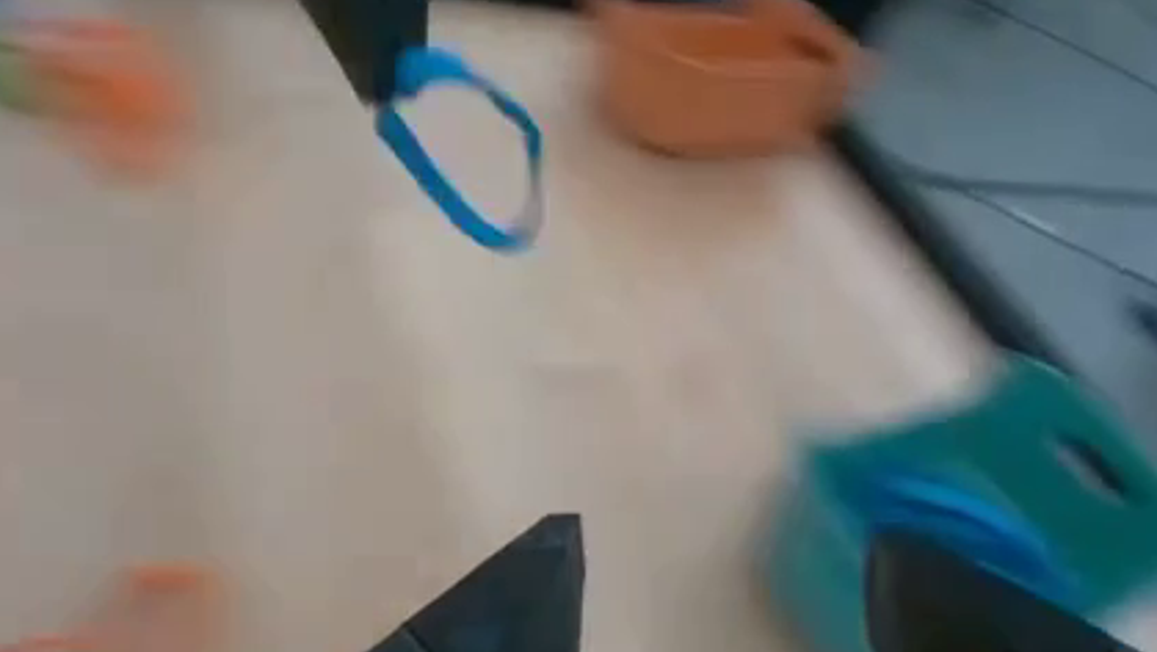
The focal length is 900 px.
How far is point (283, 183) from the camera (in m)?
0.378
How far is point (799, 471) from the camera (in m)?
0.285
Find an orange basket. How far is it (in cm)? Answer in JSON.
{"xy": [727, 75], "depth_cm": 46.7}
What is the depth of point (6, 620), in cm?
22.9
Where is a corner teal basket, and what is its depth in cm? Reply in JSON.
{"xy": [1034, 448], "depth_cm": 37.2}
